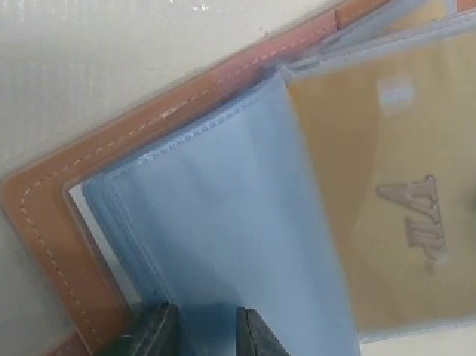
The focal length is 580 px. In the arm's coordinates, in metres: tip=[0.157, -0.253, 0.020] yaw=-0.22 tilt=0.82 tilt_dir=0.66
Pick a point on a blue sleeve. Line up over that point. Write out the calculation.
Blue sleeve: at (215, 215)
Going straight down, the gripper lands at: (196, 309)
Gap right in the image ≈ 0.006 m
Gap up in the image ≈ 0.025 m
Image right, in the arm's axes = (cos(yaw), sin(yaw)) = (cos(-0.22), sin(-0.22)) = (0.976, -0.218)
Image up, in the arm's axes = (-sin(yaw), cos(yaw)) = (0.218, 0.976)
Move = gap right × image right + gap up × image up = 0.006 × (0.976, -0.218) + 0.025 × (0.218, 0.976) = (0.011, 0.023) m
Target = tip + move = (0.157, -0.253) + (0.011, 0.023) = (0.168, -0.230) m
Length of the move = √(0.011² + 0.023²) = 0.025 m
Lined up before the move (within 0.02 m)? 0.025 ≥ 0.02, so no
